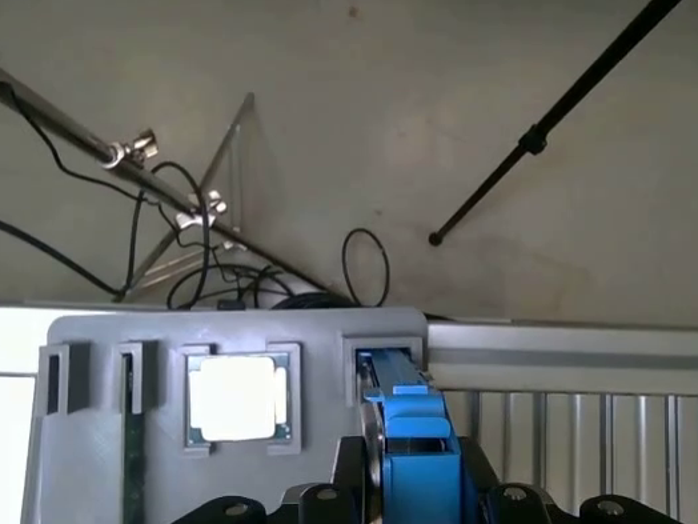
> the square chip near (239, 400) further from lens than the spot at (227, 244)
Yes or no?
no
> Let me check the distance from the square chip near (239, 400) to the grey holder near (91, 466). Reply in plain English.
The distance separating the square chip near (239, 400) and the grey holder near (91, 466) is roughly 0.087 meters.
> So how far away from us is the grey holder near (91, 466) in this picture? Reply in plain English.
The photo places the grey holder near (91, 466) at a depth of 0.281 meters.
